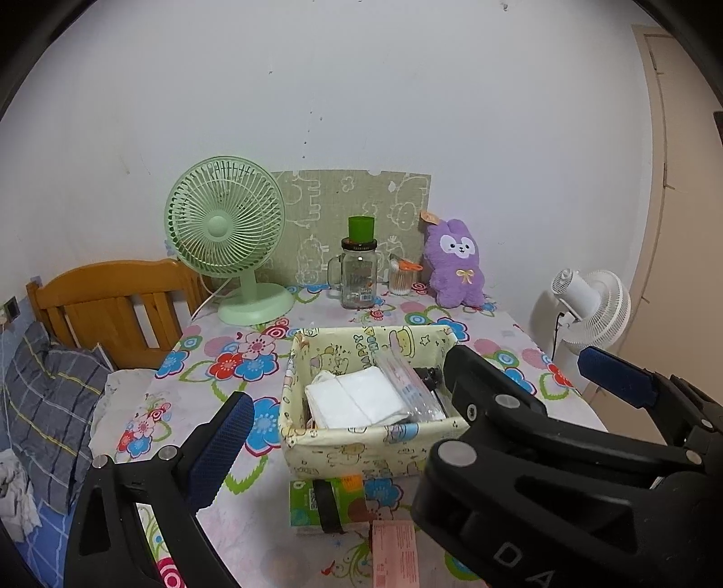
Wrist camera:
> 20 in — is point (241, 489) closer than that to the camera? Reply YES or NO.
YES
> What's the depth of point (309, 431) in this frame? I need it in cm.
20.4 cm
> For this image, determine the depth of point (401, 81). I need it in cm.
47.1 cm
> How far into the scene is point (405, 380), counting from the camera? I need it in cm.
29.6 cm
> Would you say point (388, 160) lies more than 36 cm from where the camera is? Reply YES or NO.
YES
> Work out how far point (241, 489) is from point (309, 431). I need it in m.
0.133 m
